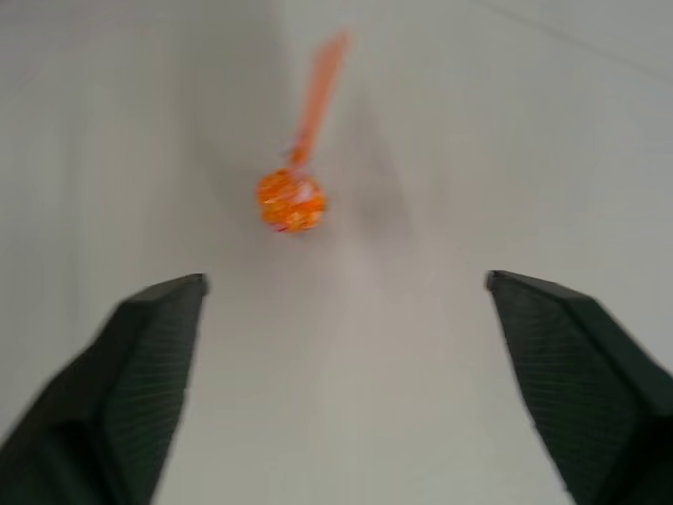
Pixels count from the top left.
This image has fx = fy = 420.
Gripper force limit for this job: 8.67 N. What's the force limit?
8.67 N
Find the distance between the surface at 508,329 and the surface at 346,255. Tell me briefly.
approx 8.5 cm
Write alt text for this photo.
A wrapped orange lollipop lies on a pale surface beyond two dark gripper fingers.
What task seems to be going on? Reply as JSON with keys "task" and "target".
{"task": "reaching to pick up", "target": "orange lollipop"}
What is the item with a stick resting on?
It is lying on a plain, pale surface.
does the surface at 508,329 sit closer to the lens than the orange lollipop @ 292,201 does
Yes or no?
Yes.
